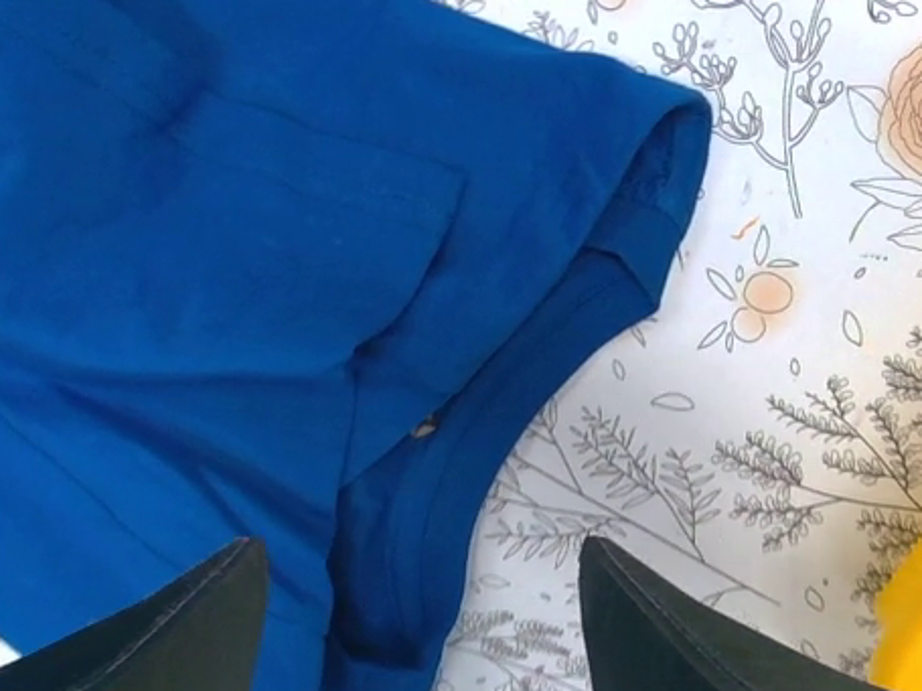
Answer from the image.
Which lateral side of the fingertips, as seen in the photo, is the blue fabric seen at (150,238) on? left
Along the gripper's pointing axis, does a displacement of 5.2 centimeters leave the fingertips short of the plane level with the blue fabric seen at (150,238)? yep
